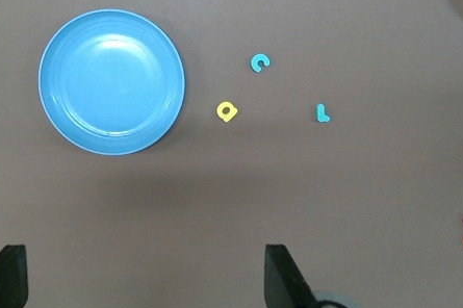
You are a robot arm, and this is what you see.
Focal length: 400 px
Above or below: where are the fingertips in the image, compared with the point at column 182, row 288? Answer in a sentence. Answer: In the image, the fingertips are above the point at column 182, row 288.
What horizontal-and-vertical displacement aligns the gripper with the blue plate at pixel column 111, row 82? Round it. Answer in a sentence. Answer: The end effector points straight at the blue plate at pixel column 111, row 82 after shifting 3 inches to the left and 2 inches up.
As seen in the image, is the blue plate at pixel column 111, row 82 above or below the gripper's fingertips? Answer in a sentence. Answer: In the image, the blue plate at pixel column 111, row 82 is above the gripper's fingertips.
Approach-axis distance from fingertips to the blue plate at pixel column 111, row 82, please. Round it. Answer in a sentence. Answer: The fingertips would draw even with the blue plate at pixel column 111, row 82 after a forward move of 16 inches.
